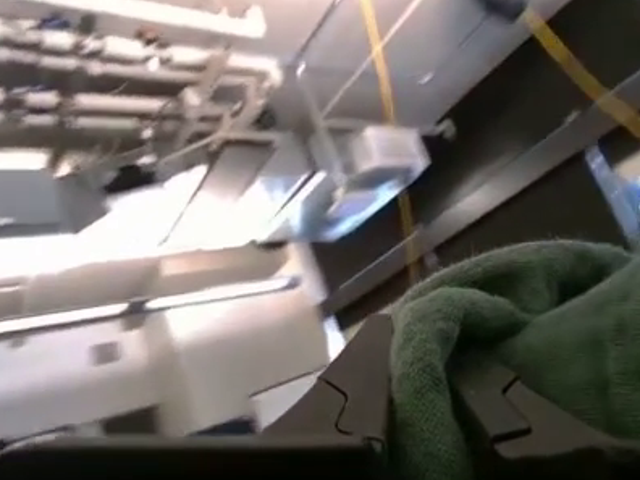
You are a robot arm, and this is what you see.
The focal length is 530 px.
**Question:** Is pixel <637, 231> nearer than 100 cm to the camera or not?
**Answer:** Nope.

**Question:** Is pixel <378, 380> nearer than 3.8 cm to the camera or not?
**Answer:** Nope.

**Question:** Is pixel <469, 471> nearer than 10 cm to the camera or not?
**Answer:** Yep.

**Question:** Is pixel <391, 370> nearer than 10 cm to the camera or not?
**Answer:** Yep.

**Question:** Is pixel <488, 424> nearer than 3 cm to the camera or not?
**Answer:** Nope.

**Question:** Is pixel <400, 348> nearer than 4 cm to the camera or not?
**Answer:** Nope.

